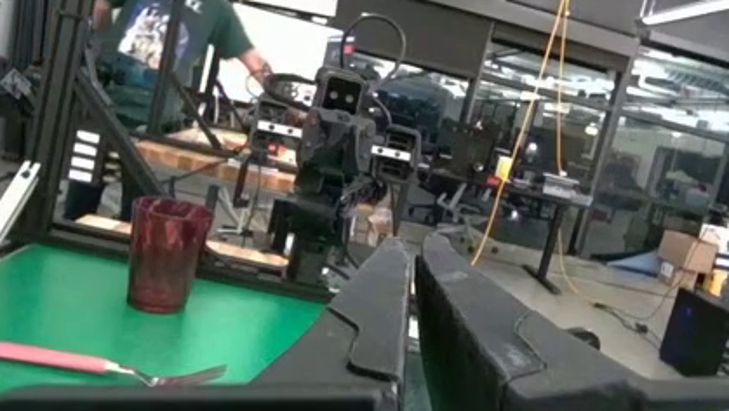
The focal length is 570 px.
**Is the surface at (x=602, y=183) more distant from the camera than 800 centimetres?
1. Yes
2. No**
2. No

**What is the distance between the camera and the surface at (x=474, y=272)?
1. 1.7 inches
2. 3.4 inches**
2. 3.4 inches

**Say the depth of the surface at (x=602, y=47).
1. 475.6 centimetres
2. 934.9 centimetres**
1. 475.6 centimetres

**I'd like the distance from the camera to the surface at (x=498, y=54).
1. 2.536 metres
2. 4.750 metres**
2. 4.750 metres

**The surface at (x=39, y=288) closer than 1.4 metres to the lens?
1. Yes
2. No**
1. Yes

